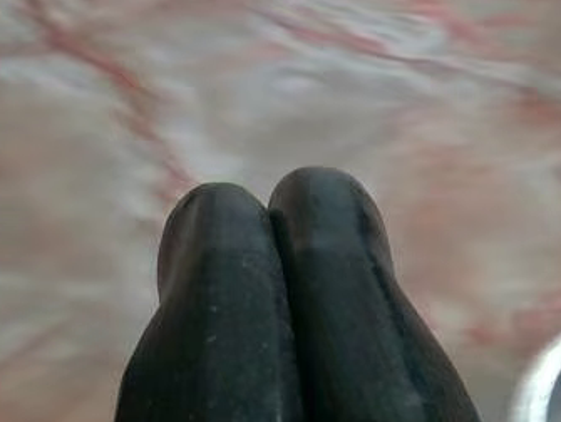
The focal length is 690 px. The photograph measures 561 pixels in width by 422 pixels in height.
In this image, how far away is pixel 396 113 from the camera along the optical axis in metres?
0.422

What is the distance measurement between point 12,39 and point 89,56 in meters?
0.071

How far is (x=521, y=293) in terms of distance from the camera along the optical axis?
0.976 feet

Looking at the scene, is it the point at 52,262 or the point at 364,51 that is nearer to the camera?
the point at 52,262

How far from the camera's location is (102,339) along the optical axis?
25.8cm

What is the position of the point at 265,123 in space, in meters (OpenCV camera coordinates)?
(-0.010, -0.053, 0.402)

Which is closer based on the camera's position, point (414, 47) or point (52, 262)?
point (52, 262)

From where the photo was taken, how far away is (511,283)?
0.994 ft

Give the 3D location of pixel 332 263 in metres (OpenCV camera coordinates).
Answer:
(0.006, 0.006, 0.077)

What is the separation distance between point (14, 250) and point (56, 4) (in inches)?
12.90

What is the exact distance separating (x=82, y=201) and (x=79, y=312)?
76 millimetres

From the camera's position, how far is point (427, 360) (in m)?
0.067

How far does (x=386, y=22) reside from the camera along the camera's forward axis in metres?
0.550

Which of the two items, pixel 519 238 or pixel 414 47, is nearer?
pixel 519 238

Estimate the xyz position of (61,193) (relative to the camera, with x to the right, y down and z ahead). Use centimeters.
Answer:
(-11.2, -0.9, 33.2)

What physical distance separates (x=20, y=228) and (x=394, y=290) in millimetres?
268

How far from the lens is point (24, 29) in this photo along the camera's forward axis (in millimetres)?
501

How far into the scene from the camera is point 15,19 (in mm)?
516

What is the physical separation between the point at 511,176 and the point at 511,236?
5.4 cm

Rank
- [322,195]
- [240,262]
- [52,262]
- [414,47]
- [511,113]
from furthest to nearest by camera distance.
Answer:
[414,47]
[511,113]
[52,262]
[322,195]
[240,262]

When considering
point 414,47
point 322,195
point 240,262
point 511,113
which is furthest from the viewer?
point 414,47

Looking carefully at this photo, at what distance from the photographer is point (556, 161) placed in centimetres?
38.8

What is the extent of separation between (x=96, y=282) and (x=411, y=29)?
361 millimetres
